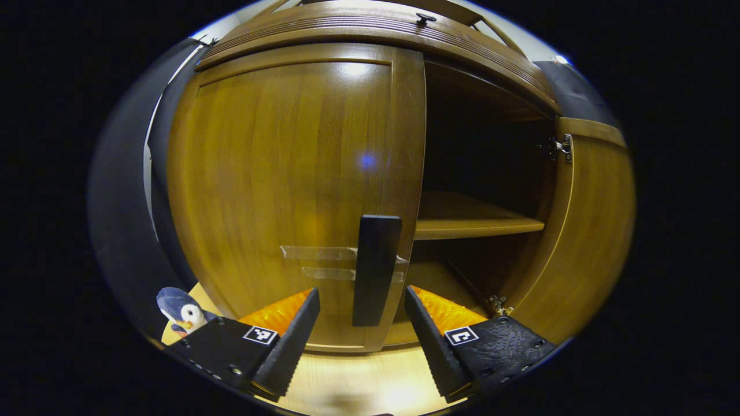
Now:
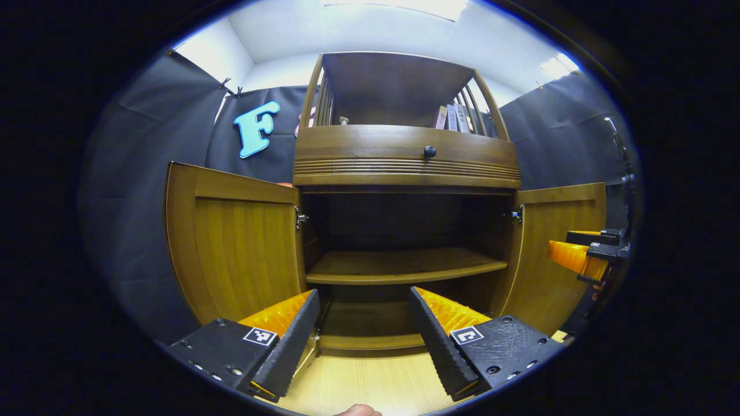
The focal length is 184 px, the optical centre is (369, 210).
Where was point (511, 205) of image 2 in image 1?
[553, 133]
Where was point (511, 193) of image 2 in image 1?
[552, 117]
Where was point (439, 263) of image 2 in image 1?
[440, 209]
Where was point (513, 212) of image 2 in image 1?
[557, 144]
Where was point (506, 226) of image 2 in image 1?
[543, 165]
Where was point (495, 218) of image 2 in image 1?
[521, 154]
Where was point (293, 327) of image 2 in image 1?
on the gripper
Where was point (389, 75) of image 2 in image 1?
out of view
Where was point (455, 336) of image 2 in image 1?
on the gripper
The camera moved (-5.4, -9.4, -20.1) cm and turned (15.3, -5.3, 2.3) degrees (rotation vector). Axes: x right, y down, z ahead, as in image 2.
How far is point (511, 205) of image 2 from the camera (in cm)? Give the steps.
Same point in image 1: (553, 133)
Lens distortion: too large to triangulate
Estimated depth ≈ 36.2 cm
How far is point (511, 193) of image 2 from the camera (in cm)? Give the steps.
Same point in image 1: (552, 117)
Lens distortion: too large to triangulate
Estimated depth ≈ 34.8 cm
